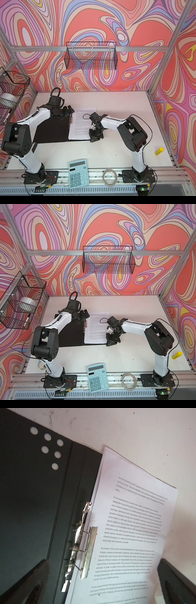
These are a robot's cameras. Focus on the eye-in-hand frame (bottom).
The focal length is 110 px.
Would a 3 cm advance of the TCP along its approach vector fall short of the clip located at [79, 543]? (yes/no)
yes
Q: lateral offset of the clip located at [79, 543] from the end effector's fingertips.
31 mm to the left
